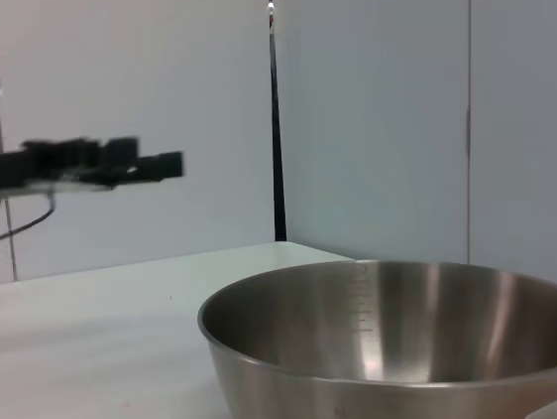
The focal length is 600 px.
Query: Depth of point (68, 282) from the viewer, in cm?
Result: approximately 81.2 centimetres
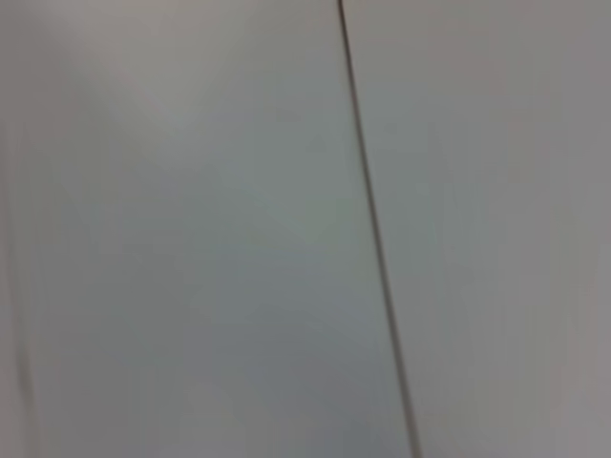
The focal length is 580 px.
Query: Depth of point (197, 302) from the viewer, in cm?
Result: approximately 55.4 centimetres
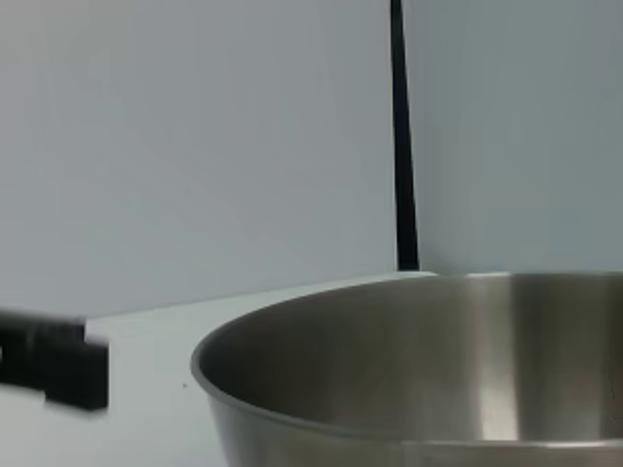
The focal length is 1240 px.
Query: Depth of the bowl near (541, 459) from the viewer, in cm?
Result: approximately 32.1 centimetres
